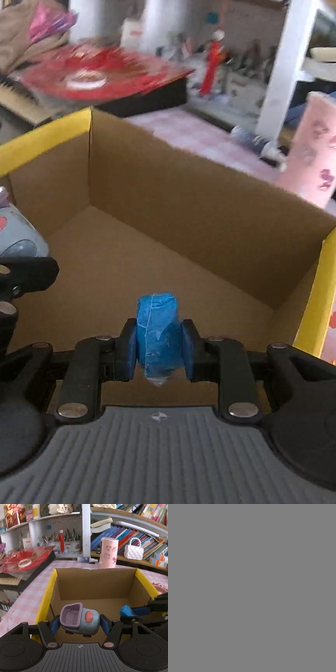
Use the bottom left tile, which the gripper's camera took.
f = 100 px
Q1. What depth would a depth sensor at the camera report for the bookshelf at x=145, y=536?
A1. In this image, the depth of the bookshelf at x=145, y=536 is roughly 0.466 metres.

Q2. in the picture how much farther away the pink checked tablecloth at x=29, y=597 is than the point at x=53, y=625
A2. From the viewpoint, the pink checked tablecloth at x=29, y=597 is farther than the point at x=53, y=625 by approximately 0.224 metres.

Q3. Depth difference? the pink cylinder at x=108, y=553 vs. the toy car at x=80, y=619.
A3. From the viewpoint, the pink cylinder at x=108, y=553 is farther than the toy car at x=80, y=619 by approximately 0.292 metres.

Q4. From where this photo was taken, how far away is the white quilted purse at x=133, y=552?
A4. The distance from the camera to the white quilted purse at x=133, y=552 is 0.494 metres.

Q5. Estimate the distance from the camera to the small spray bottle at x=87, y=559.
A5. In camera coordinates, the small spray bottle at x=87, y=559 has a depth of 0.532 metres.

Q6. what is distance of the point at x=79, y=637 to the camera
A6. From the look of it, the point at x=79, y=637 is 0.214 metres from the camera.

